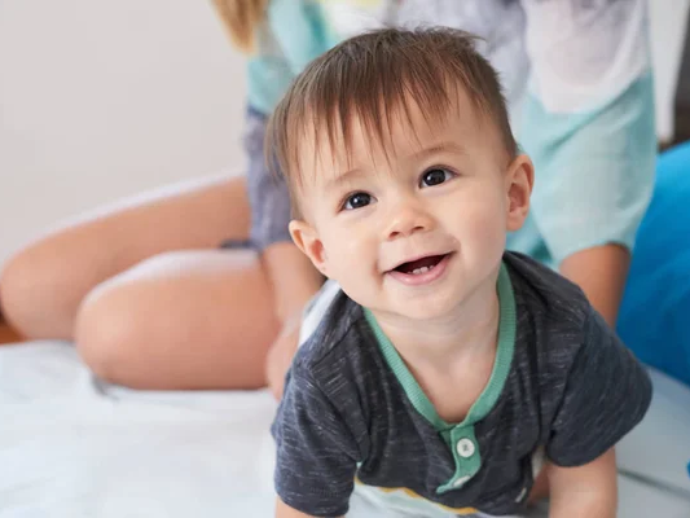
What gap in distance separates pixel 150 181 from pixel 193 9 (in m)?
0.38

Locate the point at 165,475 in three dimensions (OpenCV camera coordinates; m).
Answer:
(-0.18, 0.22, 0.78)

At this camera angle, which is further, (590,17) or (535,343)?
(590,17)

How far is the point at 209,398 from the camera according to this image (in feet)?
2.98

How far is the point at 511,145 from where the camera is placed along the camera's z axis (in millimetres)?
570

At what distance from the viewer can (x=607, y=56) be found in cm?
75

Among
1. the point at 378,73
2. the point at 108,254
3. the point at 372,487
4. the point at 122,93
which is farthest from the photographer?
the point at 122,93

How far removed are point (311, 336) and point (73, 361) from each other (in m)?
0.50

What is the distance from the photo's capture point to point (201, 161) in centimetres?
176

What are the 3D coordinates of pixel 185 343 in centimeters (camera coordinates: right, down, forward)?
(-18, 10, 91)

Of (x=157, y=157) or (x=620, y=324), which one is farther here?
(x=157, y=157)

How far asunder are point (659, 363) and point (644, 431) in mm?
114

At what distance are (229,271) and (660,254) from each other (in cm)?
50

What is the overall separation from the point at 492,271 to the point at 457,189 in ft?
0.22

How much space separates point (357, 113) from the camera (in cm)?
51

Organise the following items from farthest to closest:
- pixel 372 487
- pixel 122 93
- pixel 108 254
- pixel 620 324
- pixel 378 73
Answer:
1. pixel 122 93
2. pixel 108 254
3. pixel 620 324
4. pixel 372 487
5. pixel 378 73

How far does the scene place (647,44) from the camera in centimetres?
76

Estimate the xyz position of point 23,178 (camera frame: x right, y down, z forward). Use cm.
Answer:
(-66, -17, 159)

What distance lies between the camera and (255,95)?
103 centimetres

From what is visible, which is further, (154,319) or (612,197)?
(154,319)

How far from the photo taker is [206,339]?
91cm

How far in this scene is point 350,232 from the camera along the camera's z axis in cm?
53

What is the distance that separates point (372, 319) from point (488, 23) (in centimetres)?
41
